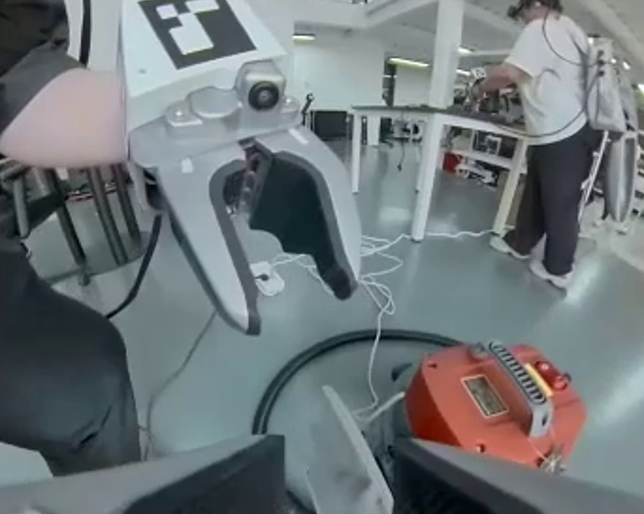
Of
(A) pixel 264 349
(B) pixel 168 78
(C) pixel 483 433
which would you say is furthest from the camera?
(A) pixel 264 349

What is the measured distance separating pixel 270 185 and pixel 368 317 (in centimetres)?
96.3

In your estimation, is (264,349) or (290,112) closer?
(290,112)

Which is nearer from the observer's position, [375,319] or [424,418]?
[424,418]

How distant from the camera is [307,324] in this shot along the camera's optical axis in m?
1.046

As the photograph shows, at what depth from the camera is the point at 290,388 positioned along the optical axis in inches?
30.85

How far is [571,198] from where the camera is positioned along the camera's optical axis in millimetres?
1195

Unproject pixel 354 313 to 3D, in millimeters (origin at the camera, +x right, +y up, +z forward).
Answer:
(130, -223, 1099)

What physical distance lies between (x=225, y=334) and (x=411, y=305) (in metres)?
0.759

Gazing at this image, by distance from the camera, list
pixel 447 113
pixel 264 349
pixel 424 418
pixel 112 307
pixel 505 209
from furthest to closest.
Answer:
pixel 505 209
pixel 447 113
pixel 112 307
pixel 264 349
pixel 424 418

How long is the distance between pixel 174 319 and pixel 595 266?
2689 millimetres

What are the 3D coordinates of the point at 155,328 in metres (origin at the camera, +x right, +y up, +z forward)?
(-0.670, -0.269, 1.027)

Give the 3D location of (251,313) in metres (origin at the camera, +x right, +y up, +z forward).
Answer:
(-0.035, -0.027, 0.134)

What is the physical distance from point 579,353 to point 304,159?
1.358 meters

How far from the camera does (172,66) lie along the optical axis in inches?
5.05

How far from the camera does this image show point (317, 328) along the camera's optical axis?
40.47 inches

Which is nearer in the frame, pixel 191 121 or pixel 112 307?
pixel 191 121

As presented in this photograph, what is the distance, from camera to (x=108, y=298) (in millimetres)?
1226

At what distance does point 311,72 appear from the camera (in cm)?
594.6

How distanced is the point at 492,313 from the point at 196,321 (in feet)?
4.108

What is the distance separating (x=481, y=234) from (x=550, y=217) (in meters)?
0.595

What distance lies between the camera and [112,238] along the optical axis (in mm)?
1424

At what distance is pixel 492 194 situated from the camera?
299.5 cm
